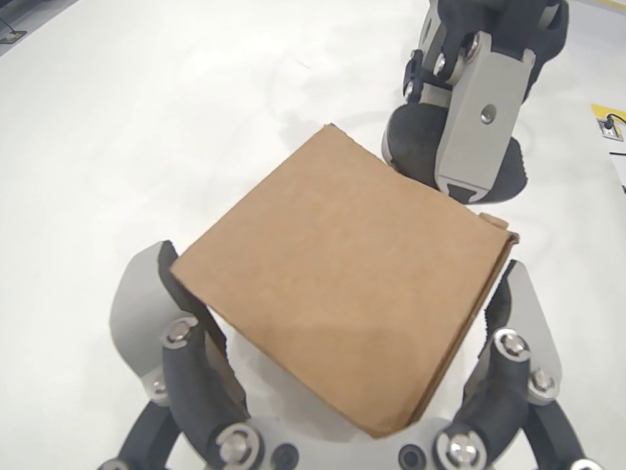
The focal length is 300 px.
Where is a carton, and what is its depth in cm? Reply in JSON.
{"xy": [346, 302], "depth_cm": 8.7}
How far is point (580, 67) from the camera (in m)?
1.556
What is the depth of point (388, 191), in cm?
10.7
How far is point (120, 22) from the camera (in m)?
0.294
